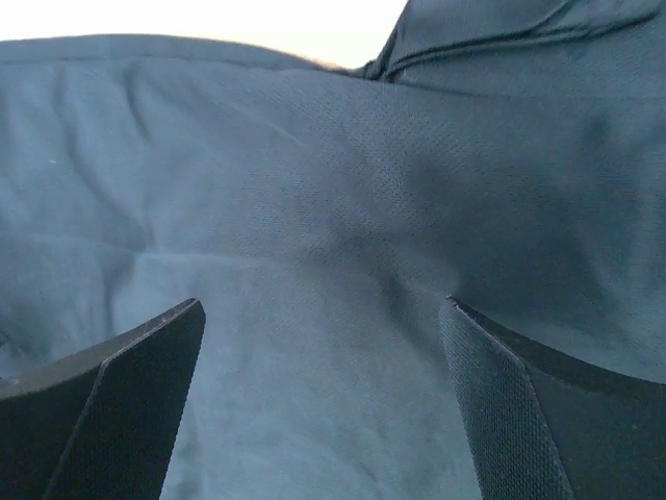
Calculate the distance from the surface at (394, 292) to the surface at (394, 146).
59 mm.
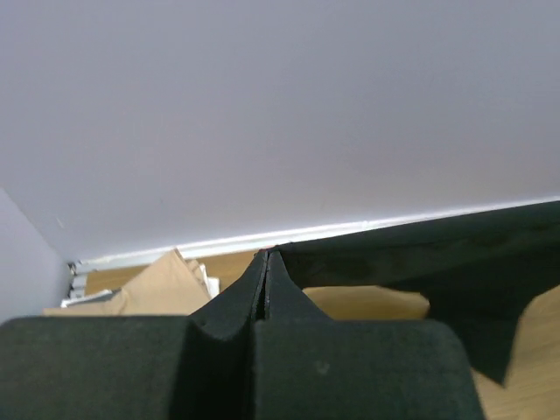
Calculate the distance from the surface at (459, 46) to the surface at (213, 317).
548 mm.
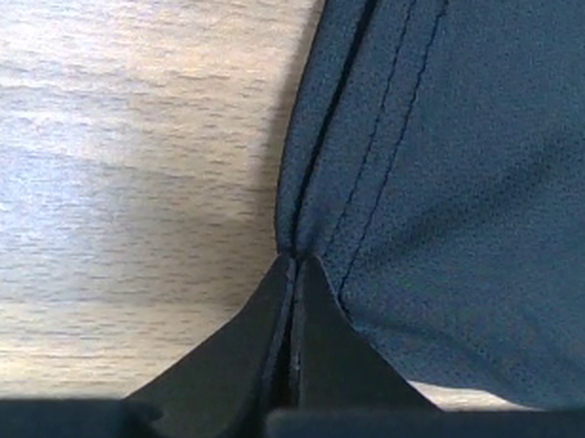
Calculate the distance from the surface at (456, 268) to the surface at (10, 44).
100 mm.
